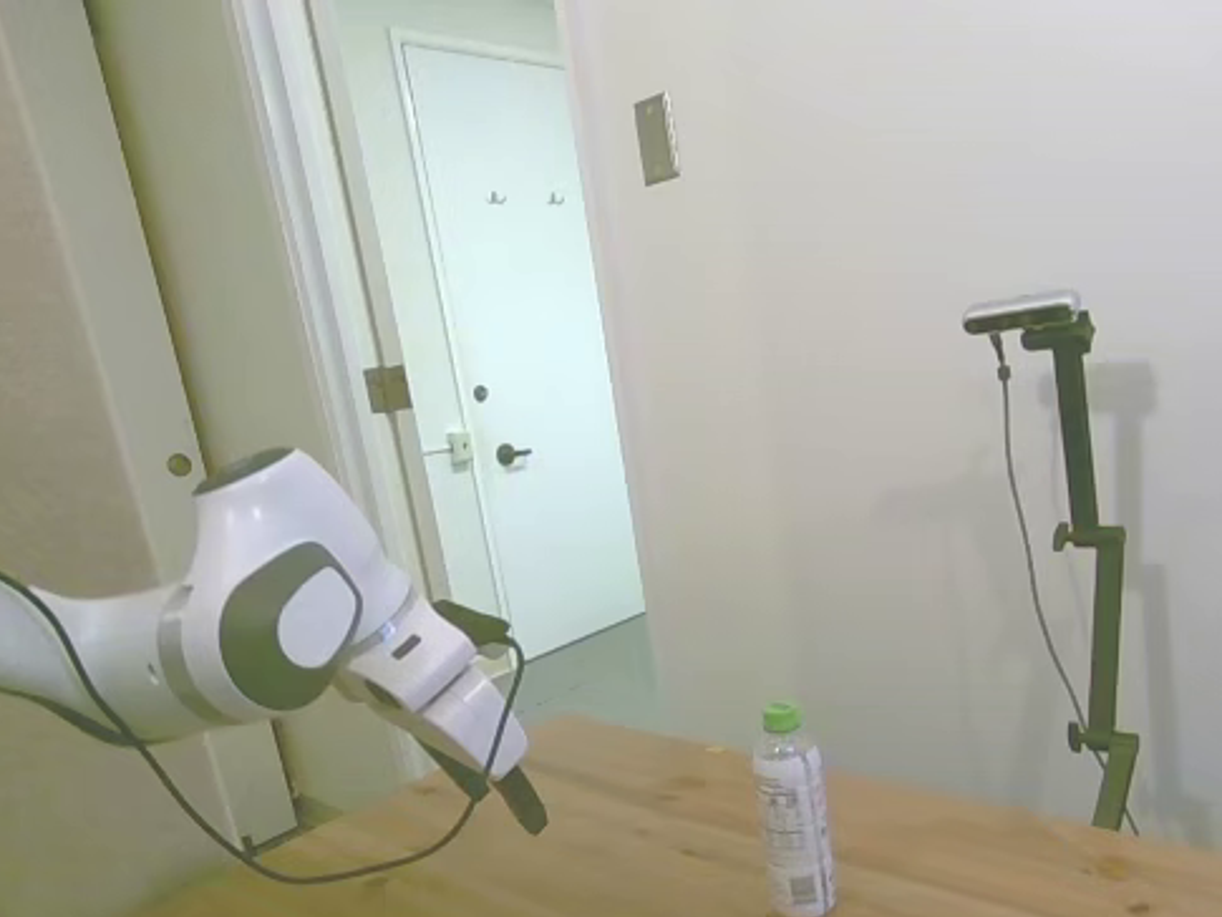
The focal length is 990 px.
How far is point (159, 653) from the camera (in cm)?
59.4
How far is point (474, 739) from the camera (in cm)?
68.9
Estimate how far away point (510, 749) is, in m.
0.707
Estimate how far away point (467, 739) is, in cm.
68.6
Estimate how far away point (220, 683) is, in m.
0.576
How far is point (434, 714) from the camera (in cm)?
68.1
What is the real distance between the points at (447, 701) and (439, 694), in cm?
1.3
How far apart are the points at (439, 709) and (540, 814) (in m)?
0.161
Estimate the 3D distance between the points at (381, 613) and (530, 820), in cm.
21.5
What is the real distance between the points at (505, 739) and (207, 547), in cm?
22.9
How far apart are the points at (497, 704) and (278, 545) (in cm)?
17.9
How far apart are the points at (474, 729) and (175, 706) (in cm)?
18.5
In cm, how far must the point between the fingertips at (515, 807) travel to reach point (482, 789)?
4.2
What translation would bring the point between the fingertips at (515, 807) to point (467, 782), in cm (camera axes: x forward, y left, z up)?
1.1, 4.3, 1.9
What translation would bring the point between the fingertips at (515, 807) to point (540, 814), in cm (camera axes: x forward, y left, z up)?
-4.2, -2.8, 0.2
